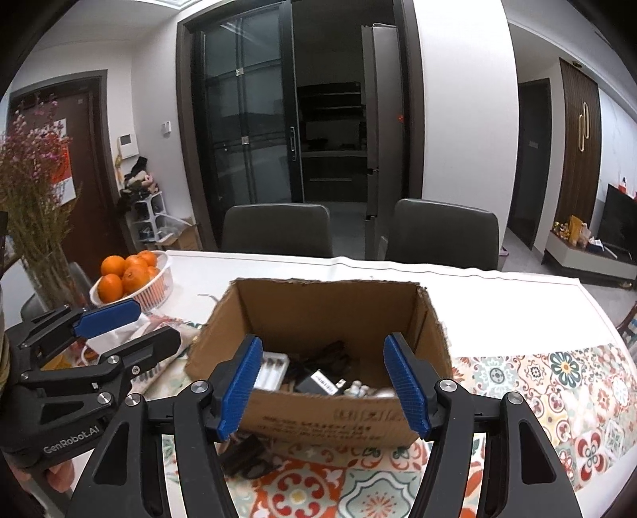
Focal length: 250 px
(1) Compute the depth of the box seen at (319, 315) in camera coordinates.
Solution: It's 31.2 centimeters away.
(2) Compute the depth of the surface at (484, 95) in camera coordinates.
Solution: It's 83.6 centimeters away.
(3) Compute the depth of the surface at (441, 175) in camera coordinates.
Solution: It's 116.7 centimeters away.
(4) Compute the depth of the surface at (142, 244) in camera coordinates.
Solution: It's 160.7 centimeters away.
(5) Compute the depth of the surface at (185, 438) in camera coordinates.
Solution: It's 5.2 centimeters away.
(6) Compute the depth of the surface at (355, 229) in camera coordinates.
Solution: It's 257.3 centimeters away.
